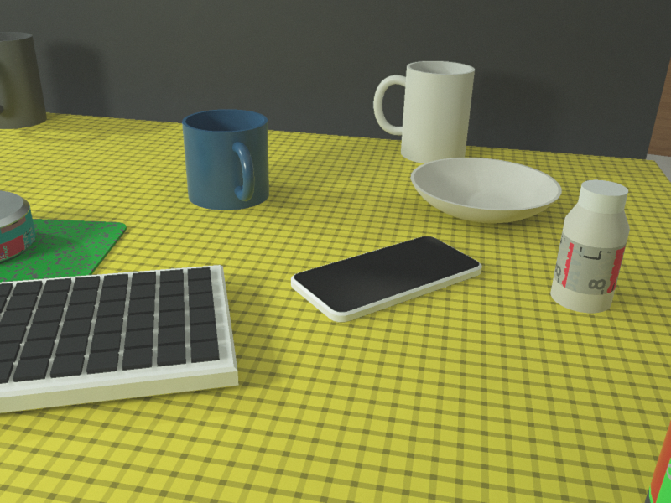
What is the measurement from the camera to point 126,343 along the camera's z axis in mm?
392

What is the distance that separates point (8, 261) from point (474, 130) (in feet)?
1.966

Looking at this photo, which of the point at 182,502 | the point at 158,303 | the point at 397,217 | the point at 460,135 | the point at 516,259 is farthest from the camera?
the point at 460,135

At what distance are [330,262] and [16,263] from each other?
24.4 centimetres

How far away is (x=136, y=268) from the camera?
0.515 meters

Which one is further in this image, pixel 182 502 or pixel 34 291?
pixel 34 291

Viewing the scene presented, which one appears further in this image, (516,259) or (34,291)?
(516,259)

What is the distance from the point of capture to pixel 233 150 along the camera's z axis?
0.595 m

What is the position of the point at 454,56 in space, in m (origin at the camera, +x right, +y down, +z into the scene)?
(0.152, -0.250, 0.849)

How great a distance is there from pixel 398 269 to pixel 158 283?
0.177 meters

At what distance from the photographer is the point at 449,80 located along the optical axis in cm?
71.0

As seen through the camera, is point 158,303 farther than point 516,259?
No

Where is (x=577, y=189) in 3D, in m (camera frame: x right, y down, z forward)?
(0.253, -0.065, 0.693)

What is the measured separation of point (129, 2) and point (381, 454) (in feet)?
2.536

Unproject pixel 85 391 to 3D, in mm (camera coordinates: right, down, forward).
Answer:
(-137, 77, 363)

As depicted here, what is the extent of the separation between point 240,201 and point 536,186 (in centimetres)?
28.7

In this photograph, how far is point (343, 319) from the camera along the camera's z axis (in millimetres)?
450

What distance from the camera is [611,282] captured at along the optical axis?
0.464m

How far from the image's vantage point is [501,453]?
345 mm

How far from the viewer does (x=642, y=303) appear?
0.486 metres

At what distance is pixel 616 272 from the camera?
18.18 inches

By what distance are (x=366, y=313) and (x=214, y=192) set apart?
8.91 inches

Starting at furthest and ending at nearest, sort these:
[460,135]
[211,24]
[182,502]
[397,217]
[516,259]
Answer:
[211,24], [460,135], [397,217], [516,259], [182,502]
